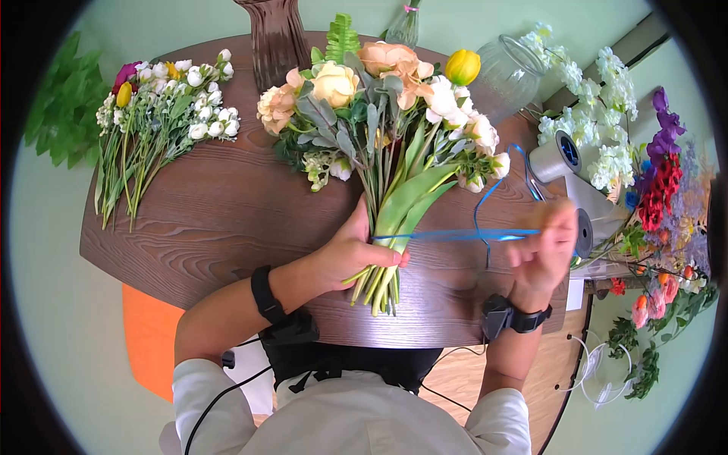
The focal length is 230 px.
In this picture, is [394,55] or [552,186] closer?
[394,55]

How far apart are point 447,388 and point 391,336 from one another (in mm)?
1056

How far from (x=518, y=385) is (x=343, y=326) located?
11.98 inches

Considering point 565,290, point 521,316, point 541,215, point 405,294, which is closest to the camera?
point 541,215

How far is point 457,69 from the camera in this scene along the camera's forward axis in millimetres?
191

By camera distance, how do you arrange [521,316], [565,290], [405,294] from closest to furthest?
[521,316], [405,294], [565,290]

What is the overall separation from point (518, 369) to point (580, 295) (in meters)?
1.375

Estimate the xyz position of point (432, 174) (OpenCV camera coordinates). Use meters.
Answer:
(0.062, -0.054, 0.220)

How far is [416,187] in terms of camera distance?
0.227 m

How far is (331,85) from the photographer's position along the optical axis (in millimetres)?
176

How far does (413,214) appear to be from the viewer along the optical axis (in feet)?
0.858

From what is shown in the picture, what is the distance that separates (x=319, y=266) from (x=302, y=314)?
71mm

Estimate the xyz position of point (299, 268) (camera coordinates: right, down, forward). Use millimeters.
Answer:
(-77, 42, 247)

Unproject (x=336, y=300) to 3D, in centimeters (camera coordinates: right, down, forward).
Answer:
(-4.3, 9.4, 30.2)

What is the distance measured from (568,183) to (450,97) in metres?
0.768

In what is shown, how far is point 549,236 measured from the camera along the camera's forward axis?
153 mm

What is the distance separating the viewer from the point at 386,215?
24.7 cm

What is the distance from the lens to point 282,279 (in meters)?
0.240

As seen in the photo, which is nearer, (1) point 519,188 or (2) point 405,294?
(2) point 405,294

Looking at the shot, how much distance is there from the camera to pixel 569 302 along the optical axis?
0.964 metres

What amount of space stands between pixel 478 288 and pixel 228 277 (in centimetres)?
37.6

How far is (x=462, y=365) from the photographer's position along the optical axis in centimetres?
101.8

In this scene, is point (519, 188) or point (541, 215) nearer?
point (541, 215)
